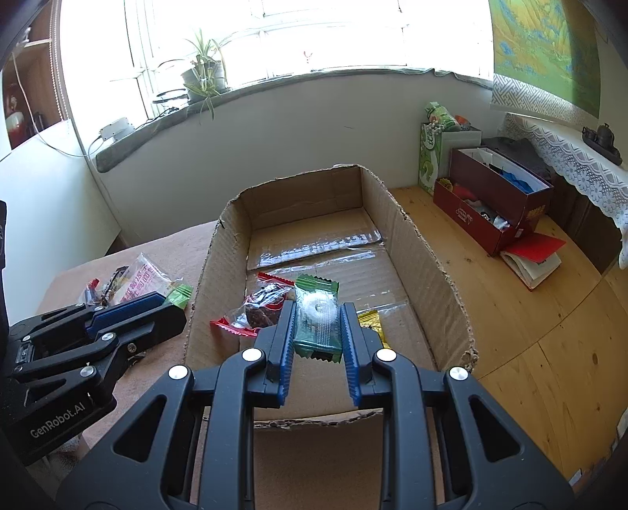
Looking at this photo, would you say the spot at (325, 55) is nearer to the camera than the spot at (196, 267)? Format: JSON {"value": false}
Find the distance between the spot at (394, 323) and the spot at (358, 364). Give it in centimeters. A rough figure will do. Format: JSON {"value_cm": 12}
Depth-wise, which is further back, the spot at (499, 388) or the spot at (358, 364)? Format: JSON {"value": "spot at (499, 388)"}
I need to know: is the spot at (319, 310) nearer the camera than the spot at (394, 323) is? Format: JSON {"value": true}
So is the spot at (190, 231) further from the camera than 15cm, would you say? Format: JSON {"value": true}
